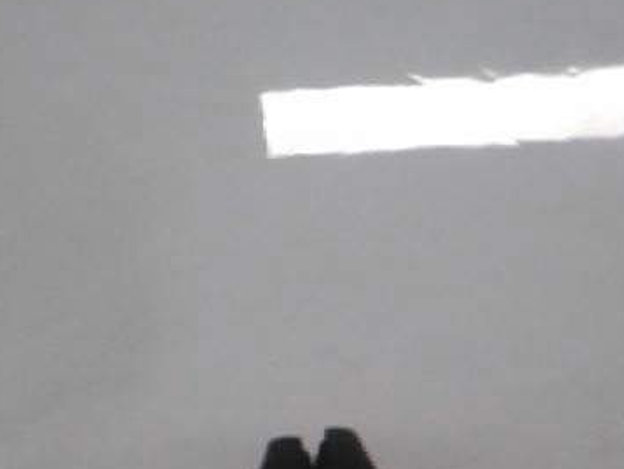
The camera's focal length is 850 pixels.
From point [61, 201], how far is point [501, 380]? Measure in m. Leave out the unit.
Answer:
0.155
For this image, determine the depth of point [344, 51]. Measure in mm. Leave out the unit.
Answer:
292
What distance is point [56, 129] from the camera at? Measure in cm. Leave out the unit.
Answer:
29.7
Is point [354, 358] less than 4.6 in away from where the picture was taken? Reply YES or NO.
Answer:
NO.
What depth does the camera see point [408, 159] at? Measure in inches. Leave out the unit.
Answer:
10.9
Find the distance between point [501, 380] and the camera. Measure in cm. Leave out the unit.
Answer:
25.2
